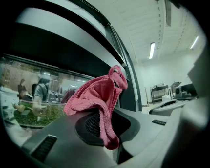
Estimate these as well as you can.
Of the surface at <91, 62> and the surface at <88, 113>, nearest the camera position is the surface at <88, 113>.
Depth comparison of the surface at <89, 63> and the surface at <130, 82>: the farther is the surface at <130, 82>.
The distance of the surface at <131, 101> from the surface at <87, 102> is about 25.7 centimeters.
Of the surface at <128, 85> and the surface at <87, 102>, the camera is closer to the surface at <87, 102>.
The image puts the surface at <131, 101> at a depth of 24.9 centimeters.
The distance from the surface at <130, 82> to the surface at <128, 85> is 2.2 centimeters.
